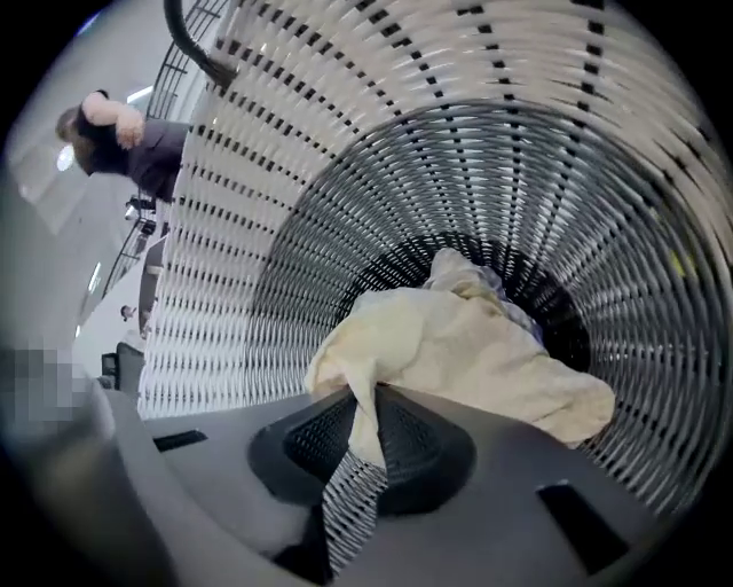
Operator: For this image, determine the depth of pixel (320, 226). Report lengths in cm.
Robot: 22.2 cm
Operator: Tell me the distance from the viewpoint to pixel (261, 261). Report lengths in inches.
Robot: 8.3 in
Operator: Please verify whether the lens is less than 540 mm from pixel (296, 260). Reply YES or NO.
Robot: YES
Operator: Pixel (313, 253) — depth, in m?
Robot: 0.244 m
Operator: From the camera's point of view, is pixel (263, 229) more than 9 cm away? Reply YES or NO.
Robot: YES
